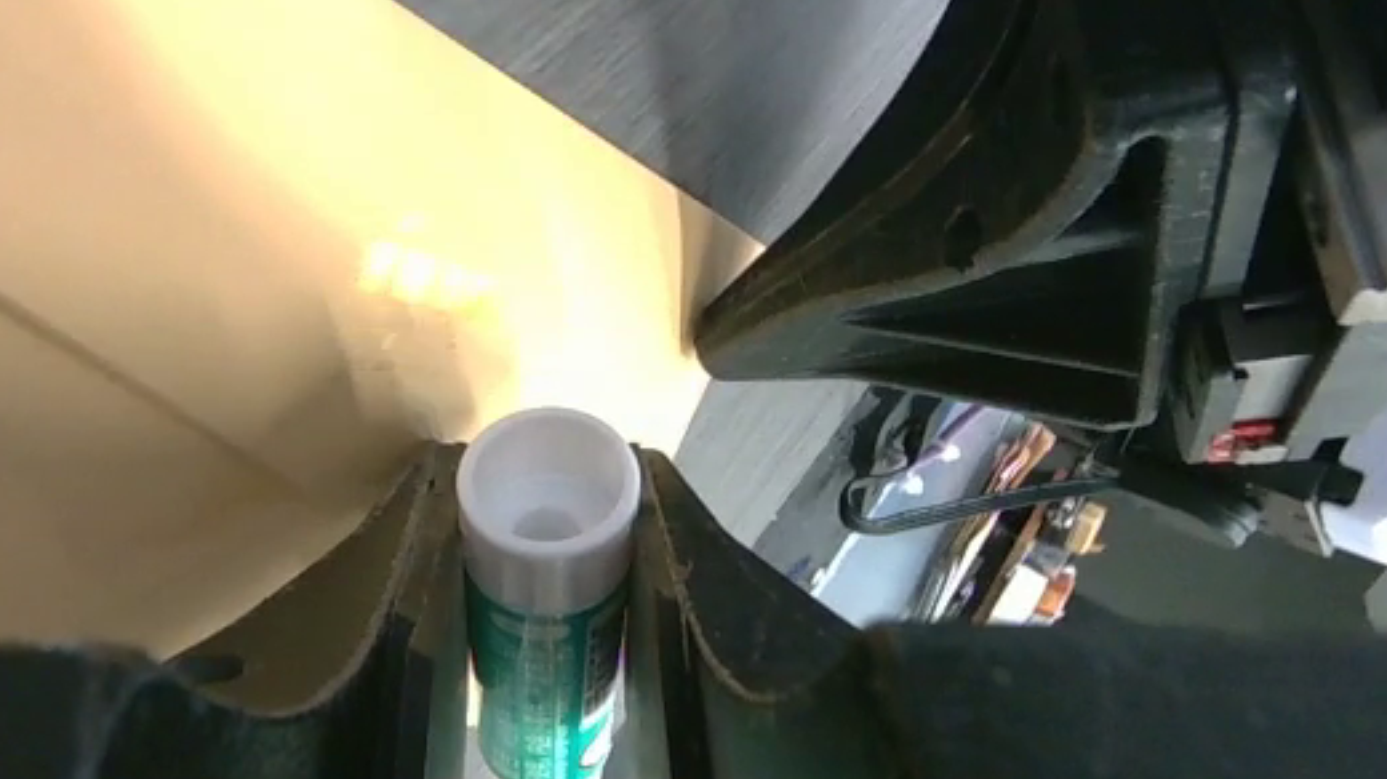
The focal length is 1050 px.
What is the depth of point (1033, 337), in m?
0.17
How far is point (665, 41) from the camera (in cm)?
15.6
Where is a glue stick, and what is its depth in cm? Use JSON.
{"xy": [548, 481], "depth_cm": 11.3}
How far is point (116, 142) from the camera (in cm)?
8.8
